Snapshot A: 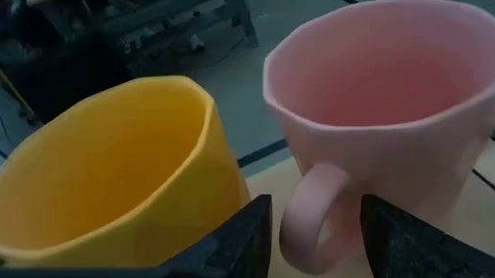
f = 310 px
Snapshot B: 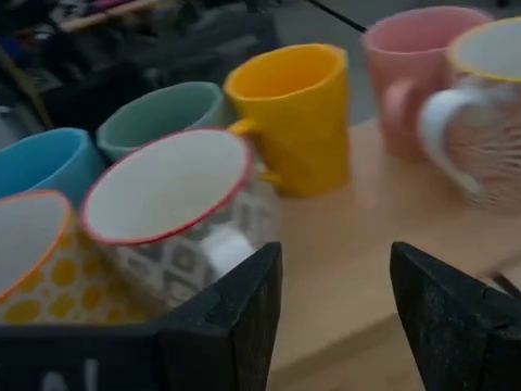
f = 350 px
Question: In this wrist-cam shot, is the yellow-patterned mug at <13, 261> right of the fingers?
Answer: No

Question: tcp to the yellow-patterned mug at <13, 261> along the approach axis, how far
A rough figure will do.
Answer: 3 inches

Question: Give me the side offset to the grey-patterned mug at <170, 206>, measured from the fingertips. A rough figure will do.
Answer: Left by 3 inches

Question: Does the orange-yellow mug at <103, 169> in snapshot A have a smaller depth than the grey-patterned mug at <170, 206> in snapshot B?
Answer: Yes

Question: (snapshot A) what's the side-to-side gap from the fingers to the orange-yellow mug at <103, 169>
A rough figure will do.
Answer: Left by 4 inches

